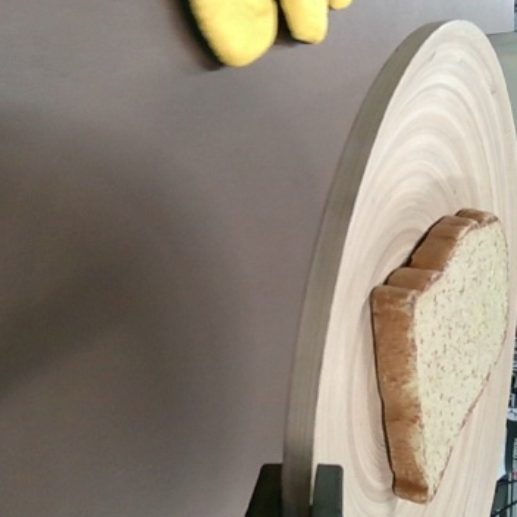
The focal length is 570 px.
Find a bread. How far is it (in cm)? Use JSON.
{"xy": [439, 306], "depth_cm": 23.7}
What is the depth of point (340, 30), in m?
0.527
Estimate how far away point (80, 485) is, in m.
0.295
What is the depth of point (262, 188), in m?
0.431
